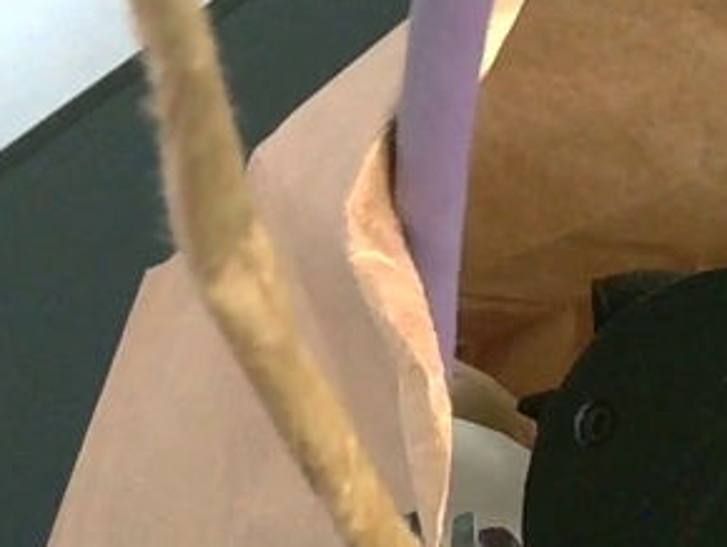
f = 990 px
[INFO] the spot at pixel 570,412 depth value: 0.133 m
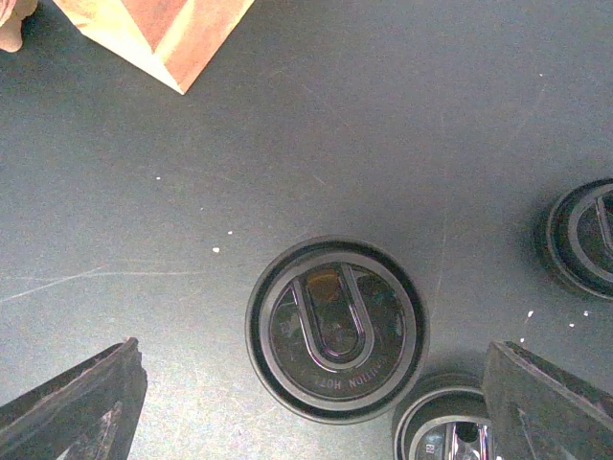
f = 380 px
[INFO] the spot at pixel 548,151 depth value: 0.300 m
